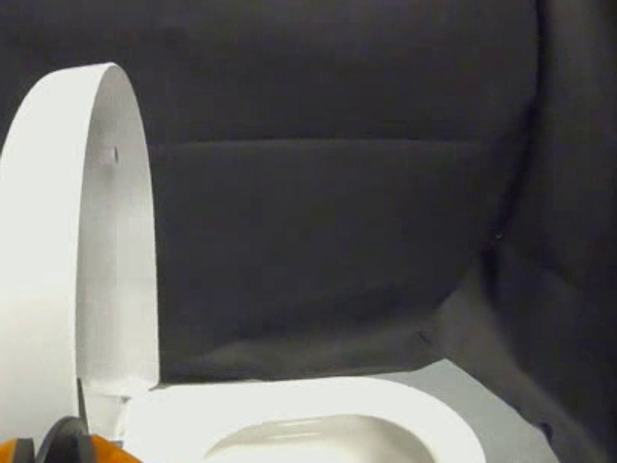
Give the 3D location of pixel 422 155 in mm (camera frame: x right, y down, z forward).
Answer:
(235, -161, 958)

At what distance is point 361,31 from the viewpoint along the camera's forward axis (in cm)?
81.7

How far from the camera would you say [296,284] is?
996 mm

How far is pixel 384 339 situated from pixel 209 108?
69.7cm

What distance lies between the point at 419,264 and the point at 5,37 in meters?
0.934

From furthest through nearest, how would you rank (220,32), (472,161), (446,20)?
(472,161) → (446,20) → (220,32)

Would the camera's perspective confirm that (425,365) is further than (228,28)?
Yes

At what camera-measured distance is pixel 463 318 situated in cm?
118.3

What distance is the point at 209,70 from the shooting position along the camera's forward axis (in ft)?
2.496

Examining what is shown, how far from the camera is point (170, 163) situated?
80.6 cm

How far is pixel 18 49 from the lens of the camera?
2.102 feet

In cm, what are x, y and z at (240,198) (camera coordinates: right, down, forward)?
(-11.9, -6.6, 87.4)

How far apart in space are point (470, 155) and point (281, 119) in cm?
43.1

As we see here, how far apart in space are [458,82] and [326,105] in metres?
0.305

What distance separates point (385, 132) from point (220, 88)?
319 mm

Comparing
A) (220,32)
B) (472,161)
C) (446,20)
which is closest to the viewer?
(220,32)

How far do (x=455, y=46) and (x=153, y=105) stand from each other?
23.89 inches

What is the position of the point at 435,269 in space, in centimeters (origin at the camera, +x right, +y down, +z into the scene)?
(29.6, 8.9, 110.0)

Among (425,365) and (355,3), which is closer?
(355,3)

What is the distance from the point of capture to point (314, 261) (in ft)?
3.222

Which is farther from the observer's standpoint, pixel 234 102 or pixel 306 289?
pixel 306 289

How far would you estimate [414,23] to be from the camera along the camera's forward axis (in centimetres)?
84.8

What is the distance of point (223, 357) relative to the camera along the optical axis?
40.48 inches
